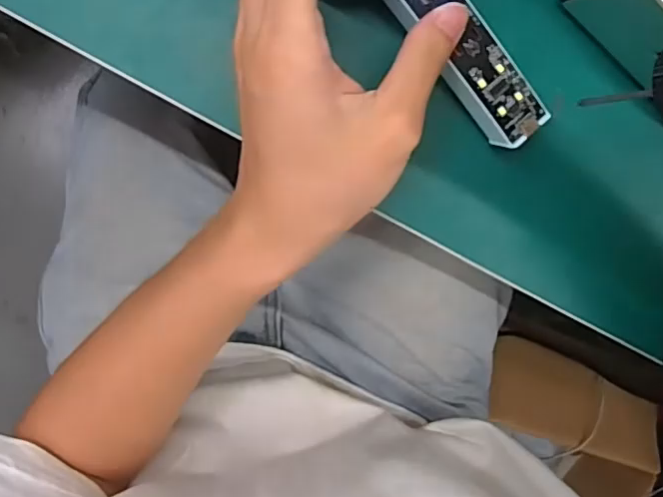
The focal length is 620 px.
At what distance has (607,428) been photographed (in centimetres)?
82.3

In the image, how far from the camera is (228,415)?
15.88 inches

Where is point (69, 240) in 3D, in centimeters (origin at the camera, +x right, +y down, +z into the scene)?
(-24.3, -0.5, 53.3)

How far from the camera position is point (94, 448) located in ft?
1.026

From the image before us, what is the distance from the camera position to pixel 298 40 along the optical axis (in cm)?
21.3

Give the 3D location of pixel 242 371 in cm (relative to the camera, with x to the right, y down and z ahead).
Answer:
(-6.4, 8.7, 42.6)

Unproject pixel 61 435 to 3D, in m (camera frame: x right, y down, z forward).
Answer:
(-0.154, 0.105, 0.312)

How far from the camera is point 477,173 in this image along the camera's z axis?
308 millimetres

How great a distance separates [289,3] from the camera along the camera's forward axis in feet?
0.690

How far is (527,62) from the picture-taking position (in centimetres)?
29.9

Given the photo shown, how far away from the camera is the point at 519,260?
0.319 metres

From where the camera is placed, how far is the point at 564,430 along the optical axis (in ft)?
2.627
